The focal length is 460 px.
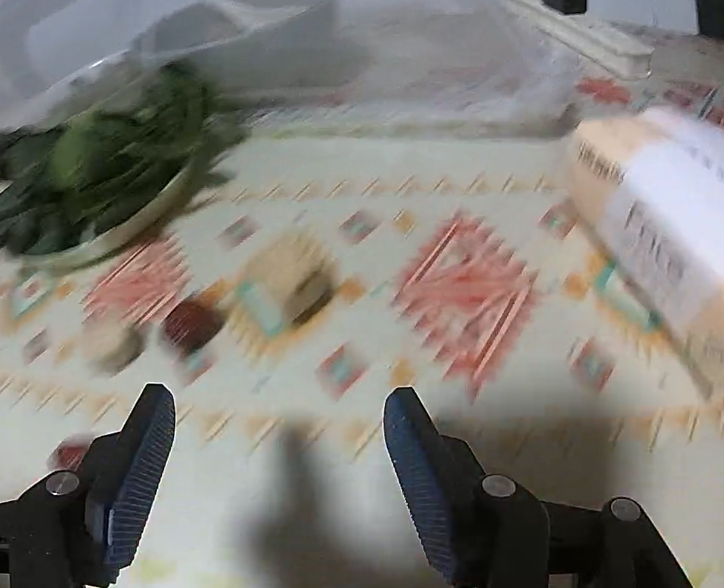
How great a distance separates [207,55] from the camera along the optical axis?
26.2 cm

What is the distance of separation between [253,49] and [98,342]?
0.702 ft

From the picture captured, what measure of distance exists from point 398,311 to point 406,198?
0.079m

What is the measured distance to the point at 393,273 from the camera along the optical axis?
0.737ft

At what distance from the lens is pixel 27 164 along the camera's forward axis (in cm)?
23.3

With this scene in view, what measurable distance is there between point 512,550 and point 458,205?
0.696ft

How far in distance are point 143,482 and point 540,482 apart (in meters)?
0.141

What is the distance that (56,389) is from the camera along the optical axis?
19.8 centimetres

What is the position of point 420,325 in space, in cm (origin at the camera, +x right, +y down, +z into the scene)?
(2.6, 1.4, 20.4)

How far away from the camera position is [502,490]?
72 millimetres

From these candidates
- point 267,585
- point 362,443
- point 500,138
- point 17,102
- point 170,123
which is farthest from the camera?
point 17,102

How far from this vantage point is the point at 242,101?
303mm

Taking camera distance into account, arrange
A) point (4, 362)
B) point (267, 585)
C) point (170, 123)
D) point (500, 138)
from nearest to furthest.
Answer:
point (267, 585) < point (4, 362) < point (170, 123) < point (500, 138)

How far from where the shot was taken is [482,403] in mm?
178

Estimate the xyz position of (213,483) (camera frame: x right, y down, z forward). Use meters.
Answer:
(-0.057, 0.077, 0.166)

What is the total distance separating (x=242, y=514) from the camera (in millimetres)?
157

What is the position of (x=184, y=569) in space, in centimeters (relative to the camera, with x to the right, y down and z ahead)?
(-6.3, 10.7, 14.3)

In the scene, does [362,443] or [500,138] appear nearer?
[362,443]

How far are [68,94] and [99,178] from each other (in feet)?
1.044

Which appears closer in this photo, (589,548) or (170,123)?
(589,548)

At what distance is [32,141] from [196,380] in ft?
0.692

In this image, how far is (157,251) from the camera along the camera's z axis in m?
0.255

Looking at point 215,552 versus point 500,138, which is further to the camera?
point 500,138
